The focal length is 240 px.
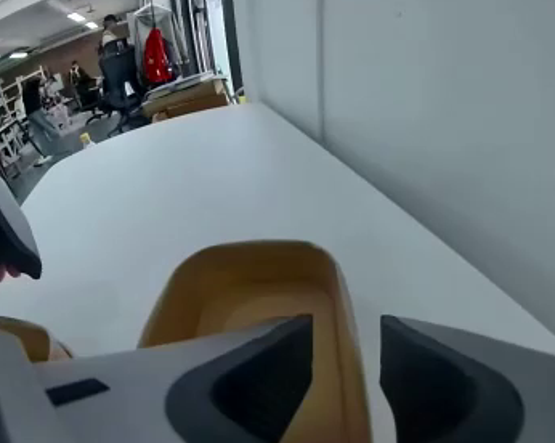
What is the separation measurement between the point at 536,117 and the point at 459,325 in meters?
0.205

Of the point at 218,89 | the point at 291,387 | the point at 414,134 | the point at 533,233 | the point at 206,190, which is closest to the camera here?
the point at 291,387

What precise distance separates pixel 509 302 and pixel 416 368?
0.548 ft

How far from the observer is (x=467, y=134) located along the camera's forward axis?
0.660ft

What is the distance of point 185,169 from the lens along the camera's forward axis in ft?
1.344

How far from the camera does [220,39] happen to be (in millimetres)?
1636

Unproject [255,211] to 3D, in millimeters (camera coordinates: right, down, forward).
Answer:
(-26, -12, 300)

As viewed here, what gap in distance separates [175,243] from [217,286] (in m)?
0.128

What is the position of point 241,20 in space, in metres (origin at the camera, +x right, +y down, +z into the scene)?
(-0.129, -0.526, 0.539)

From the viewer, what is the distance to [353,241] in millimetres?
238

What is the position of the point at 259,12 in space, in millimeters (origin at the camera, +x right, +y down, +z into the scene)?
(-77, -501, 482)

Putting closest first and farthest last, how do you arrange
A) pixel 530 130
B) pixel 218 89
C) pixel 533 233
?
pixel 530 130
pixel 533 233
pixel 218 89

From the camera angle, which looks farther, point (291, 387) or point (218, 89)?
point (218, 89)

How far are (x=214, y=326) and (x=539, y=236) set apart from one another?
32.5 centimetres

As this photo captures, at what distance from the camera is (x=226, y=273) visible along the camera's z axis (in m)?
0.174

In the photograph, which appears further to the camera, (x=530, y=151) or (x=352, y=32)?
(x=352, y=32)

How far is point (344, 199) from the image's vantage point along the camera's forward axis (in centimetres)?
28.9

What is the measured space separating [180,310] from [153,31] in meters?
3.186

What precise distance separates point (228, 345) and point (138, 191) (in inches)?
14.63

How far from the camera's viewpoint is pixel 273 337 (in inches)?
3.46

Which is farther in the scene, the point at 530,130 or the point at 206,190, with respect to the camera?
the point at 206,190

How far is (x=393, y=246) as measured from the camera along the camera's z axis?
0.732ft

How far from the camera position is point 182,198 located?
0.347 metres
